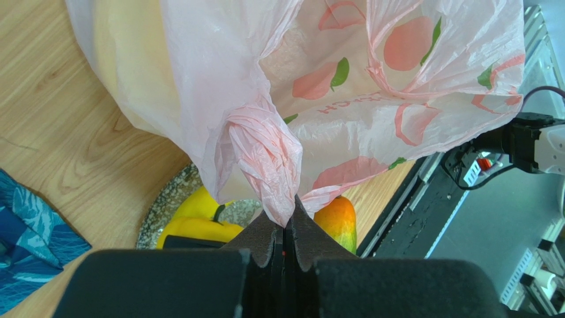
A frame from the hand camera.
How far across, left or right, is the speckled plate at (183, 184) from the jaws, in centimetres?
Maybe 11 cm left.

How much farther forward along the tool axis is the speckled plate than the fingertips, in centimetres?
Around 10 cm forward.

